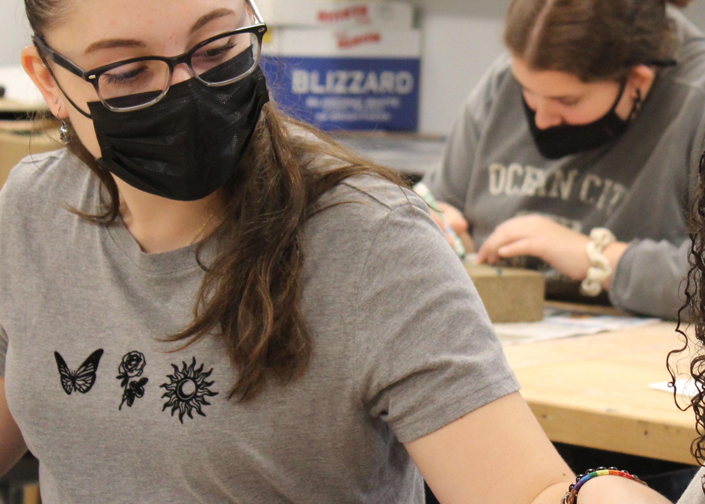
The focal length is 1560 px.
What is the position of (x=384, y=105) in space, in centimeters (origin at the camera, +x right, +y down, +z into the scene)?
(9, -42, 450)

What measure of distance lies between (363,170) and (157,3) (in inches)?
9.9

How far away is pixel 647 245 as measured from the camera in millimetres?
2568

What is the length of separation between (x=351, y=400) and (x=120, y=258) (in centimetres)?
29

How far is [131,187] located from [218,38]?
0.68 ft

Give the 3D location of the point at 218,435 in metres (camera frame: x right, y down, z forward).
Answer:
(-0.12, 0.17, 1.43)

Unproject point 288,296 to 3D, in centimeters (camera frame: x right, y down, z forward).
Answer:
(-6, 4, 140)

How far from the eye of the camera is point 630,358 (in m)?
2.23

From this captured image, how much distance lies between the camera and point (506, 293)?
2.48 metres

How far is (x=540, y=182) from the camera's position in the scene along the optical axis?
2.83 m

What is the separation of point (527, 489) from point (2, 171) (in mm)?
2706

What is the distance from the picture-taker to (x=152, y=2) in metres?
1.39

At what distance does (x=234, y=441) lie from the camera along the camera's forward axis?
142 cm

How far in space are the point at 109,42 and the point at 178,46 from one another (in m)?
0.06

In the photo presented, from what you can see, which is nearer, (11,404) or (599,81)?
(11,404)

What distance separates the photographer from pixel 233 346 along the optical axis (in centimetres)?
141

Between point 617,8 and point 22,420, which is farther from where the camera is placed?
point 617,8

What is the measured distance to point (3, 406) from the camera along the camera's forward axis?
65.2 inches

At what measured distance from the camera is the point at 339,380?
1404mm

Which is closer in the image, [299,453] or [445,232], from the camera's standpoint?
[299,453]

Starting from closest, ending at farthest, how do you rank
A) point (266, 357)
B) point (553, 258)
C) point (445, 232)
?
point (266, 357) → point (445, 232) → point (553, 258)

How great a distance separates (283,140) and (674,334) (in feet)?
3.79

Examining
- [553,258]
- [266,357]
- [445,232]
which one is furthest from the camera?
[553,258]
